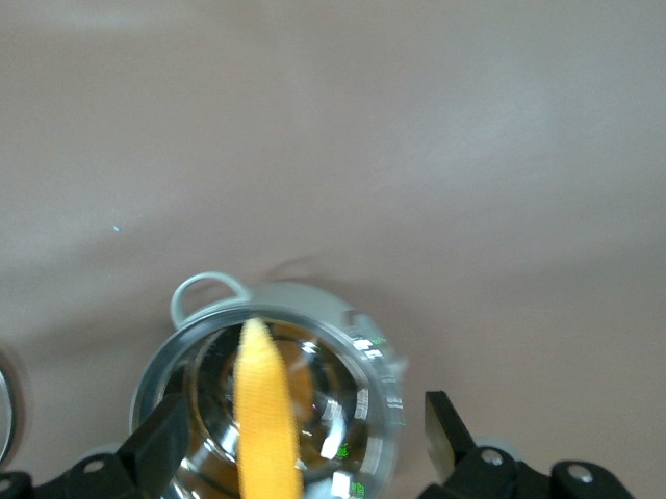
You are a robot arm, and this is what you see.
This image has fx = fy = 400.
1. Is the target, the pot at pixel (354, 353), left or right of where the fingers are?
right
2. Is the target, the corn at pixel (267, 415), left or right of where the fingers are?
left
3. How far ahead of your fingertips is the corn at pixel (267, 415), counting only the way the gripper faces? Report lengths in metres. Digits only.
0.135
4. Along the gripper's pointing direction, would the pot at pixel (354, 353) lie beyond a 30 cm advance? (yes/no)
No.
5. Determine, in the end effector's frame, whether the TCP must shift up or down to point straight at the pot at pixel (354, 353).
down
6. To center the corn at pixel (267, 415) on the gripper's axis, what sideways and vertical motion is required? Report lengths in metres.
0.040 to the left, 0.082 down
